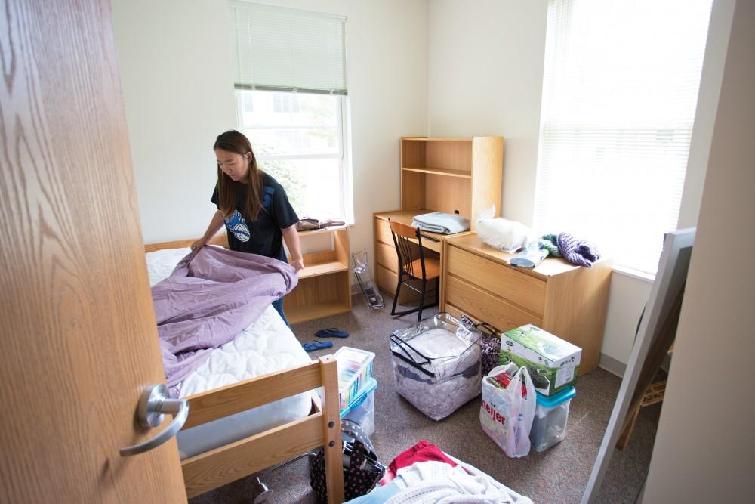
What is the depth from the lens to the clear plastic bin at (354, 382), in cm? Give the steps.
Edge pixels: (341, 347), (349, 406)
Real size parallel to the image plane ≈ 27.5 cm
Size in the image = √((349 - 341)² + (406 - 347)²) = 60 px
Focal length ≈ 420 px
Depth = focal length × real size / size in the image = 420 × 27.5 / 60 = 192.5 cm
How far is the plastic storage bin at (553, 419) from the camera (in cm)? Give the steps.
Edge pixels: (574, 386), (535, 451)
Real size parallel to the image plane ≈ 35.3 cm
Size in the image = √((574 - 535)² + (451 - 386)²) = 76 px
Depth = focal length × real size / size in the image = 420 × 35.3 / 76 = 195.1 cm
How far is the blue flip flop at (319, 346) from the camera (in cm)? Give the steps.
Edge pixels: (303, 348), (332, 342)
Real size parallel to the image plane ≈ 20.8 cm
Size in the image = √((332 - 303)² + (348 - 342)²) = 30 px
Depth = focal length × real size / size in the image = 420 × 20.8 / 30 = 291.2 cm
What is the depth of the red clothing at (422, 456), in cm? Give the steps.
Edge pixels: (380, 483), (456, 463)
Real size parallel to the image plane ≈ 29.1 cm
Size in the image = √((456 - 380)² + (483 - 463)²) = 79 px
Depth = focal length × real size / size in the image = 420 × 29.1 / 79 = 154.7 cm
